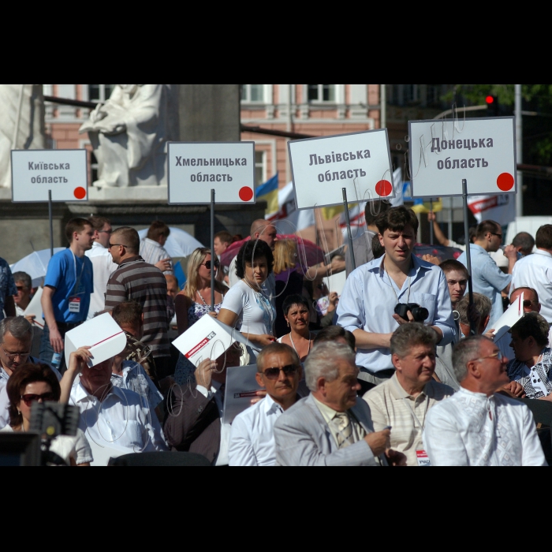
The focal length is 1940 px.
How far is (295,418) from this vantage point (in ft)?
26.6

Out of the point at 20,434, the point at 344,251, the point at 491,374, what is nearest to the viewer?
the point at 20,434

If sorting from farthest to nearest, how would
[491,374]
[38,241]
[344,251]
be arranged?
1. [38,241]
2. [344,251]
3. [491,374]

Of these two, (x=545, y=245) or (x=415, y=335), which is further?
(x=545, y=245)

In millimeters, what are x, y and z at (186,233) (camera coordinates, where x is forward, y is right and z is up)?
(23750, -1093, 515)

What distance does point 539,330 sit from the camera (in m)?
11.8

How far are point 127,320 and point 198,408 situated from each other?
159cm

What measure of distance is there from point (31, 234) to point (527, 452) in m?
17.6

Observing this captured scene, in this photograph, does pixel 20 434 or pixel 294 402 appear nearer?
pixel 20 434

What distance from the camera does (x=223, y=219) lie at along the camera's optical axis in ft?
88.6

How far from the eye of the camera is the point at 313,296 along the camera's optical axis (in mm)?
15703

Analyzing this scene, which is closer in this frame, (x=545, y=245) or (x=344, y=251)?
(x=545, y=245)

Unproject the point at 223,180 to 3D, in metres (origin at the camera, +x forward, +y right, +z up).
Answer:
(14.99, -0.40, 0.74)

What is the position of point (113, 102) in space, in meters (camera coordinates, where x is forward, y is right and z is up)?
(26.20, -2.19, 2.33)

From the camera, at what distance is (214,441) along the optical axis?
33.6 ft

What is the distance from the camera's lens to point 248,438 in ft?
29.7

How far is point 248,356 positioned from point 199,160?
3.90m

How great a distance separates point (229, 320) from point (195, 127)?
640 inches

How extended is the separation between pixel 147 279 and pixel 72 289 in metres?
1.91

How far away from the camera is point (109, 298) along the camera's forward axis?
45.5 ft

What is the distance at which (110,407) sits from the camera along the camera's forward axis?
1011 centimetres

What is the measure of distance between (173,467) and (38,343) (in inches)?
362

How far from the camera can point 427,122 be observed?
1270 cm
